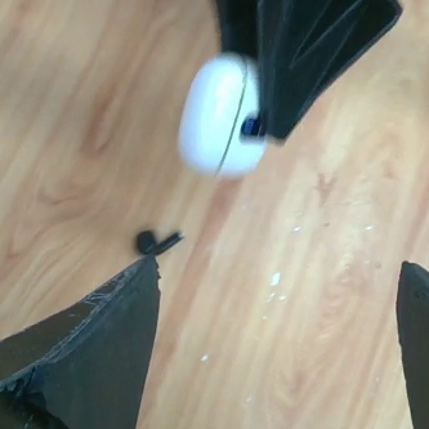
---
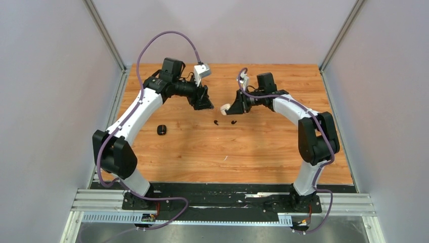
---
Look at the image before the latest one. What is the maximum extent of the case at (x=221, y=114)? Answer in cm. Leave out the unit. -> 5.3
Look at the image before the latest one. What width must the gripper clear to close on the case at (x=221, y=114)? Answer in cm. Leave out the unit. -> 3.3
